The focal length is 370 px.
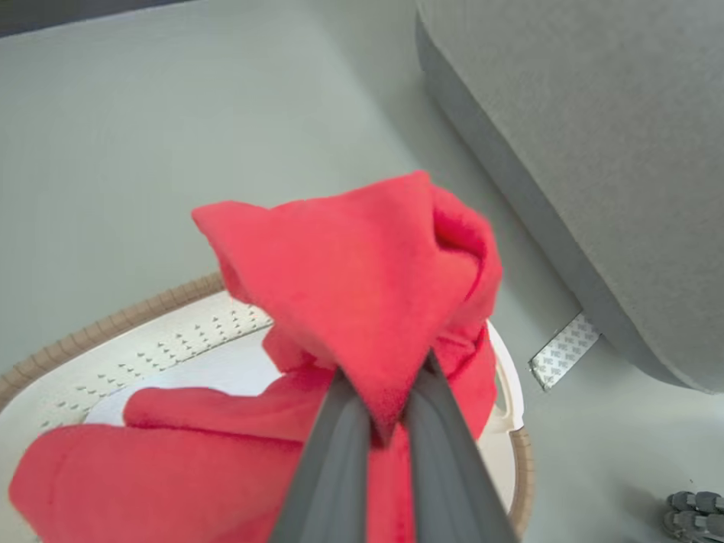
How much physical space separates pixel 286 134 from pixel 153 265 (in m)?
0.213

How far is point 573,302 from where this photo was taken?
471mm

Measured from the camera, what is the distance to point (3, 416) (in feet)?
0.603

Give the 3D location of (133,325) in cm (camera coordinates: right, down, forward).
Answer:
(-12.8, 3.0, 21.0)

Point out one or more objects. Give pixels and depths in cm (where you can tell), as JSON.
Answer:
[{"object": "red cloth", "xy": [363, 279]}, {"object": "basket", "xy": [43, 357], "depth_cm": 18.9}]

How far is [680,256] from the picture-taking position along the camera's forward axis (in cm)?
29.4

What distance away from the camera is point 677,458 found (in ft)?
1.411

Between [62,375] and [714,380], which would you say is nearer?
[62,375]

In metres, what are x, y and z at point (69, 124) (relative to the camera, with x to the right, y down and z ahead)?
(-0.299, -0.151, 0.389)

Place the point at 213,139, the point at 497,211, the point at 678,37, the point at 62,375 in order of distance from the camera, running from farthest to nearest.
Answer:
1. the point at 497,211
2. the point at 213,139
3. the point at 678,37
4. the point at 62,375

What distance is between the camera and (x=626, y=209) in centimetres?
31.5

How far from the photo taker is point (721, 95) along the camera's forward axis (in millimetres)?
239

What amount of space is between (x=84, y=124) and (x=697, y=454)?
829 millimetres

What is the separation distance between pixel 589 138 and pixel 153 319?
1.191 ft

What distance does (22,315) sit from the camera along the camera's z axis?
1.045 feet

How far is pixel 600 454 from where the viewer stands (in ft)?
1.339

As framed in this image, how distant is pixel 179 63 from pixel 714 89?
518mm

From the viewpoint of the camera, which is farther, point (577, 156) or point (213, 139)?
point (213, 139)
